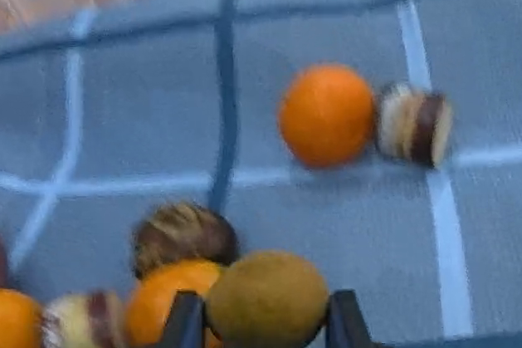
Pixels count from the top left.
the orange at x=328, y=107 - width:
1.7 in
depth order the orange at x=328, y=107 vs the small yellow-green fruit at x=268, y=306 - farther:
the orange
